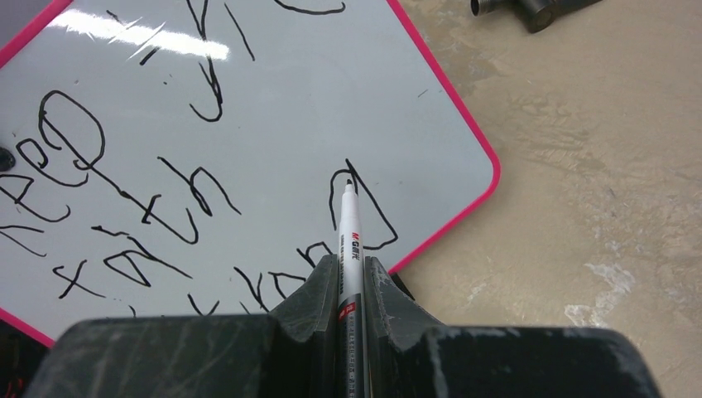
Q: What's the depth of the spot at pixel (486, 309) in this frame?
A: About 0.287m
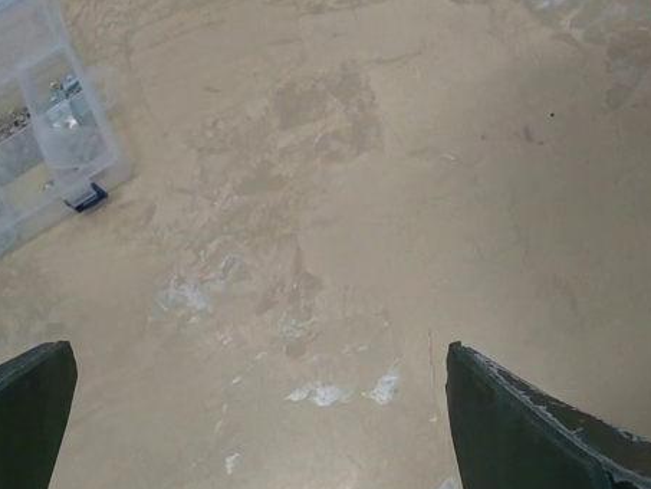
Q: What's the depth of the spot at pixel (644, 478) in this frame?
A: About 0.074m
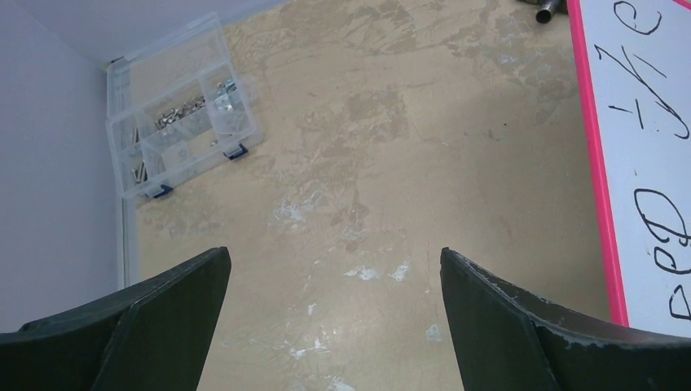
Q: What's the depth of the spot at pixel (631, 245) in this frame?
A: About 0.199m
